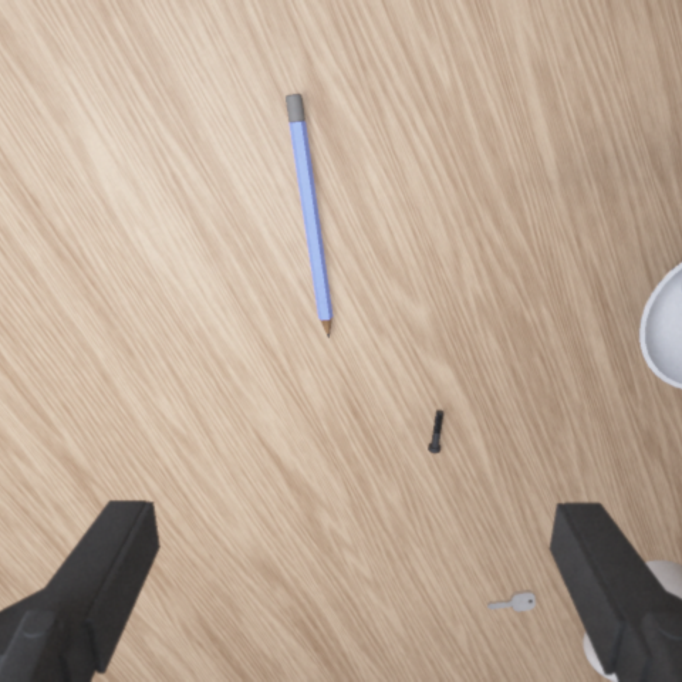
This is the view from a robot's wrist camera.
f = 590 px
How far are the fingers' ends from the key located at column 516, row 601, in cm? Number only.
41
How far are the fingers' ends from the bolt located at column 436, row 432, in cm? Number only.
29
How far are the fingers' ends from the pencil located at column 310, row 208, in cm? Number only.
25
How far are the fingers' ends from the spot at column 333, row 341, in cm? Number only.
27
